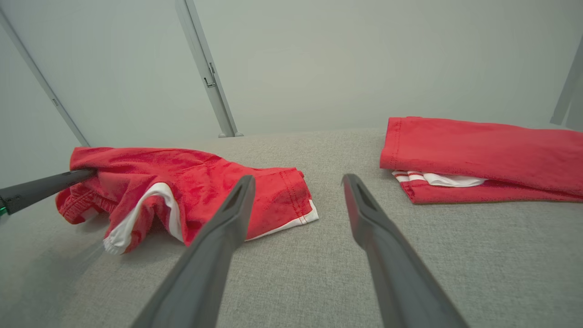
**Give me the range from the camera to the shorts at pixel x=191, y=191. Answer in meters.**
0.234 meters

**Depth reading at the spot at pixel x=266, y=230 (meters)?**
0.211 meters

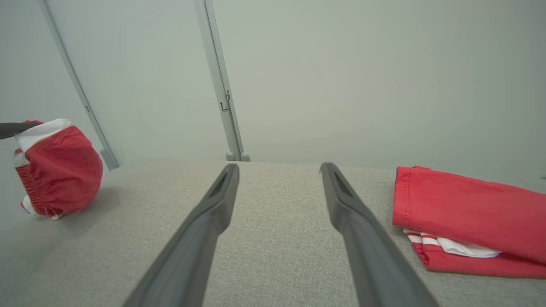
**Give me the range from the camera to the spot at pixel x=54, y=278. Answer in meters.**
0.256 meters

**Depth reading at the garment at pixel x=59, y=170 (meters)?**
0.303 meters

